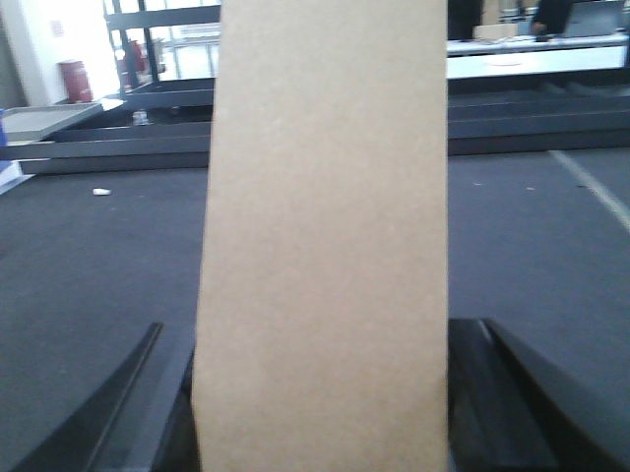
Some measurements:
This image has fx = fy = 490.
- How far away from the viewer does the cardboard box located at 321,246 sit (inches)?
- About 3.7 inches.
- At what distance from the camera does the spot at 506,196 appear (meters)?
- About 0.898 meters.
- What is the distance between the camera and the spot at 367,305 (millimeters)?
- About 93 millimeters.
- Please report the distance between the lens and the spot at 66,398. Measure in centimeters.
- About 52.2 centimeters.
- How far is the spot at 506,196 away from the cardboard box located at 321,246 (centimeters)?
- About 87.7 centimeters.
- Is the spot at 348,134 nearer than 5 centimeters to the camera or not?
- No.
